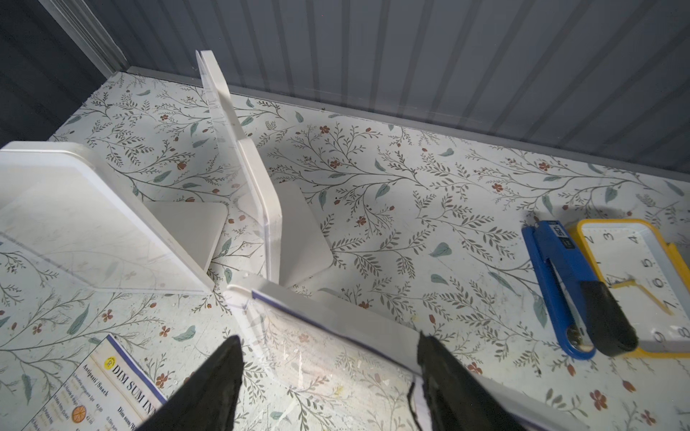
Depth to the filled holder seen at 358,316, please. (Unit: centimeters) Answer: ~30.4 cm
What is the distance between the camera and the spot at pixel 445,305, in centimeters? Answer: ~30.9 cm
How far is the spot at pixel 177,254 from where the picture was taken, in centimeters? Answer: ~24.7 cm
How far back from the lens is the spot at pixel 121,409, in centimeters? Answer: ~26.9 cm
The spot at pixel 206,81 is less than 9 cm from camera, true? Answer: No
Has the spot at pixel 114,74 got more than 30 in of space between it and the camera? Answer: No
